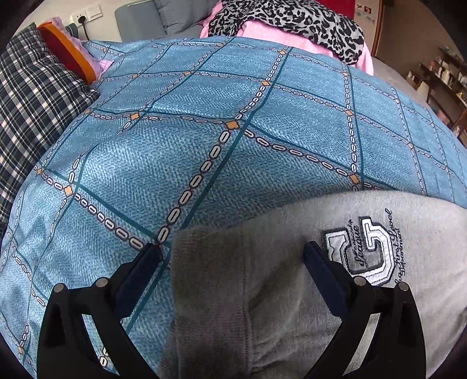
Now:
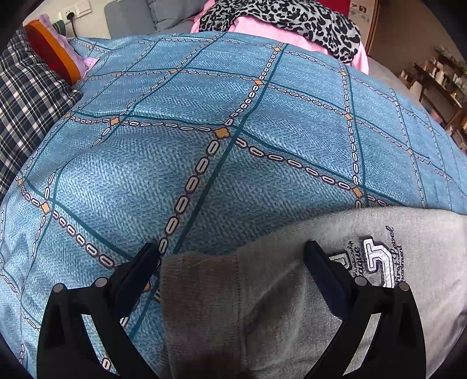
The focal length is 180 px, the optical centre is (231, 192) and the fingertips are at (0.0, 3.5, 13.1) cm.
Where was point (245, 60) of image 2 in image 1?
[253, 63]
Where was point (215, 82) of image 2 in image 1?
[225, 83]
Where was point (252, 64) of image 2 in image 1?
[260, 67]
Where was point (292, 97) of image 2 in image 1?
[295, 96]
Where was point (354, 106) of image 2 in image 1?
[355, 103]
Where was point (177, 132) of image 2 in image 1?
[193, 124]
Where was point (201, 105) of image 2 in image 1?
[213, 103]
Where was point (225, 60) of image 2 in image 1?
[235, 63]
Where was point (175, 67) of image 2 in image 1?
[188, 69]
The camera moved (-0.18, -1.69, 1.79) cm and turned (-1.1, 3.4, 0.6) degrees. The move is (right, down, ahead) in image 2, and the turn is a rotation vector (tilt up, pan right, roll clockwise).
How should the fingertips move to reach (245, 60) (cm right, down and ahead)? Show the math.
In image 1: (253, 63)
Lens distortion: too large to triangulate
Estimated depth ≈ 22.0 cm
Right of the camera ≈ 2.1 cm
Down from the camera ≈ -20.2 cm
From the fingertips = (right, down, depth) − fingertips = (2.1, -20.2, 22.0) − (0.0, 3.5, 13.1) = (2.1, -23.7, 8.9) cm
Would closing now pinch that exact spot? no
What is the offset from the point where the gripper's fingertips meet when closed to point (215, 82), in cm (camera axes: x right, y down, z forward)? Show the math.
In image 1: (225, 83)
Lens distortion: too large to triangulate
Estimated depth ≈ 19.0 cm
Right of the camera ≈ -2.0 cm
Down from the camera ≈ -13.4 cm
From the fingertips = (right, down, depth) − fingertips = (-2.0, -13.4, 19.0) − (0.0, 3.5, 13.1) = (-2.0, -16.9, 5.9) cm
Would closing now pinch that exact spot? no
